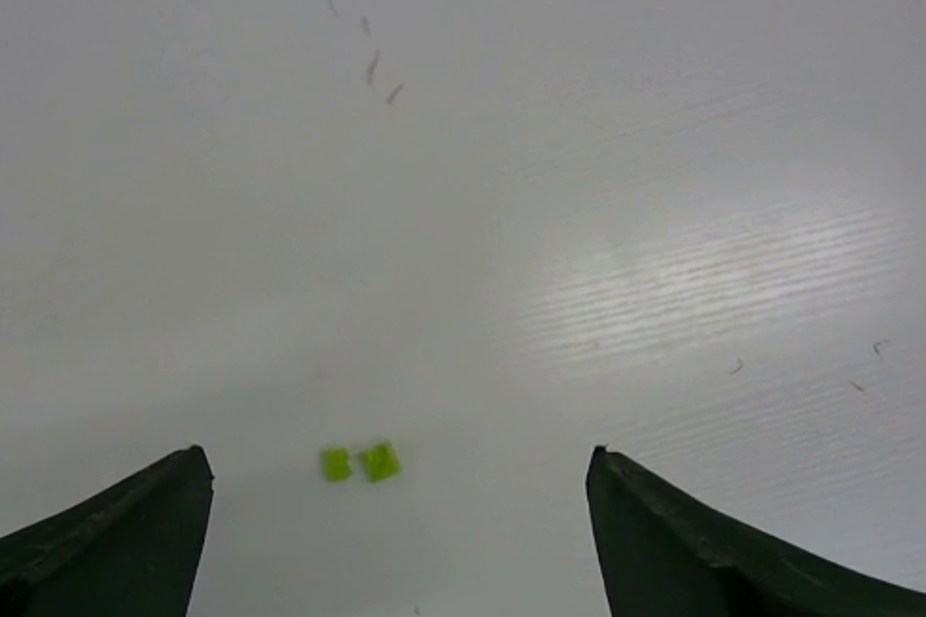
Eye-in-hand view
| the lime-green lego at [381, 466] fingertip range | 8.9 in |
